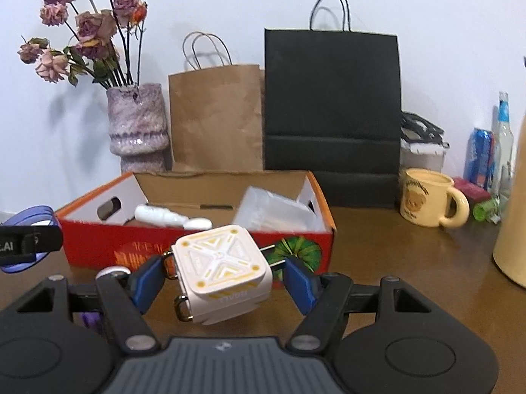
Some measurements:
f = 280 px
1. Is the width of the white cube charger small enough for fingers that open to 30 mm? Answer yes or no.
no
2. Does the black bag located at [331, 109] have to move farther from or closer to the camera to get to the white cube charger?
closer
3. in the photo, does the white cube charger have to go down or up to get to the black bag located at [331, 109]?
up
4. In camera-relative terms, what left/right, up/down and forward/back movement carries the vase located at [138, 135] to the position of the white cube charger located at [224, 274]? In millimetres, please.
177 mm to the right, 155 mm down and 431 mm back
5. To place the black bag located at [331, 109] at the brown bag located at [216, 104], which direction across the image would it travel, left or right?
left
